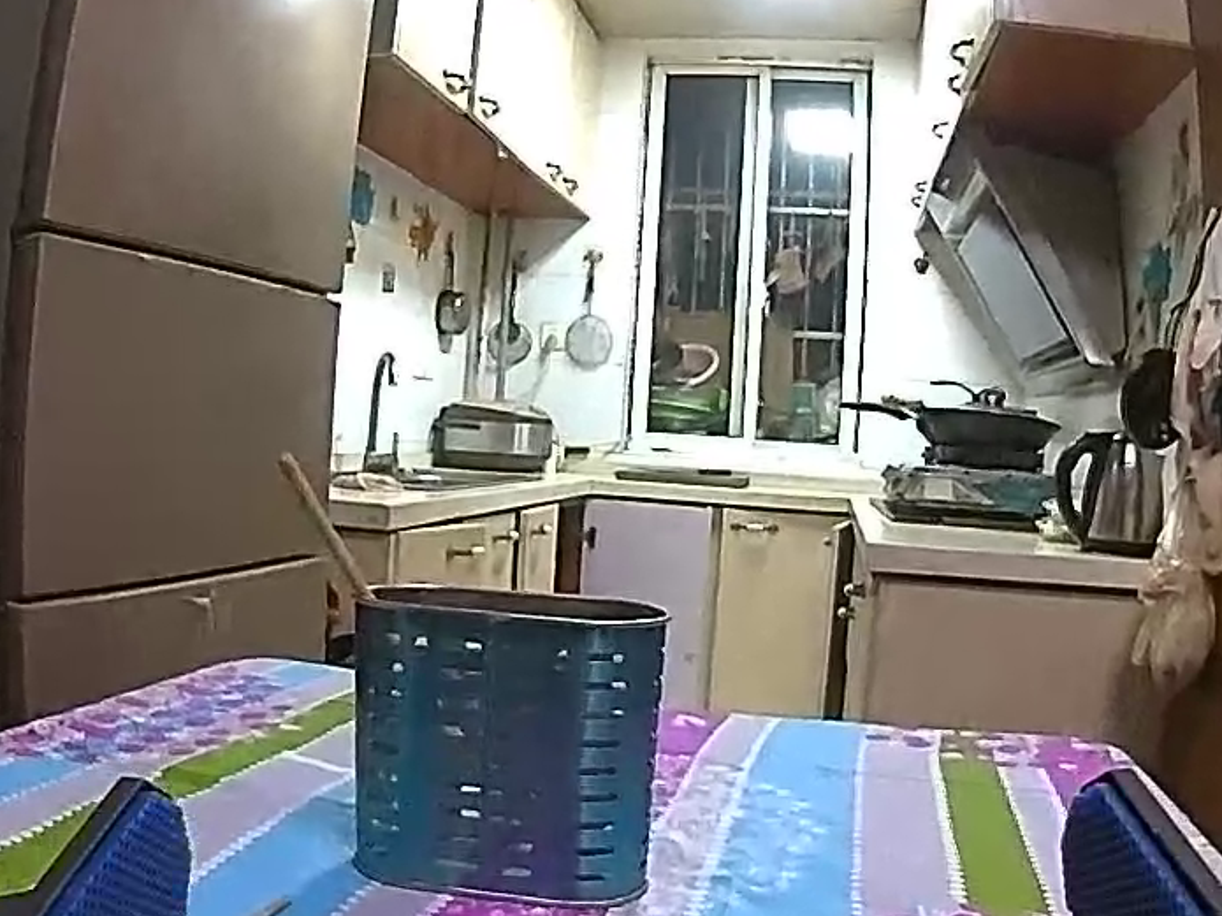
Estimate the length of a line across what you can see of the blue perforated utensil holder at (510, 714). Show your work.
Physical span ≈ 14.3 cm
Edges: (356, 730), (654, 756)
Span in the image = √((654 − 356)² + (756 − 730)²) = 299 px
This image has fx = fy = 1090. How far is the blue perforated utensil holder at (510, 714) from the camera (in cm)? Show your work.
Distance = focal length × physical span ÷ span in the image = 1090 × 14.3 ÷ 299 = 52.1 cm
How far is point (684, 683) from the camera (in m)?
3.199
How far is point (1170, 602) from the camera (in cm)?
138.9
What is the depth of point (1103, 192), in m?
2.165
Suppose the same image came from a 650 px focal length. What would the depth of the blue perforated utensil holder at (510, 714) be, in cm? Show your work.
Distance = focal length × physical span ÷ span in the image = 650 × 14.3 ÷ 299 = 31.1 cm
